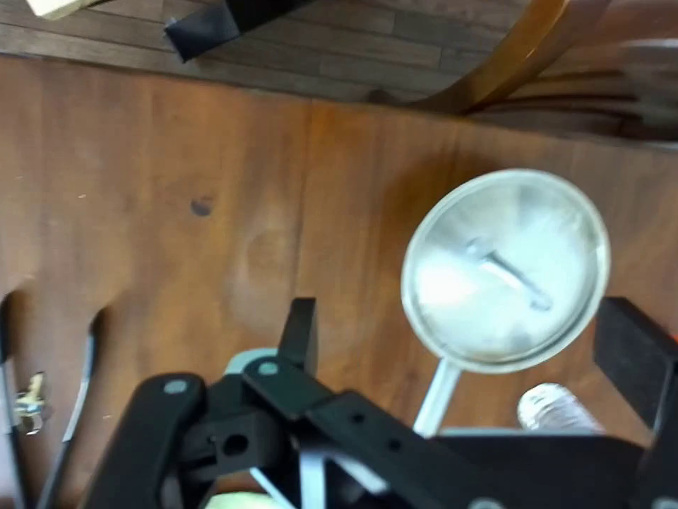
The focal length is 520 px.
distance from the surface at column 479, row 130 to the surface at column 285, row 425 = 46 cm.
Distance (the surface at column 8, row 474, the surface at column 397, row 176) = 52 cm.
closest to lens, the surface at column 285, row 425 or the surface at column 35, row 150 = The surface at column 285, row 425.
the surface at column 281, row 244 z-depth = 53 cm.
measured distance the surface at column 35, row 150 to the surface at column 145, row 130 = 10 cm.
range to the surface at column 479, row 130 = 51 cm.
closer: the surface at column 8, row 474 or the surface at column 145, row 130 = The surface at column 145, row 130.
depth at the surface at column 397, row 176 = 52 cm.
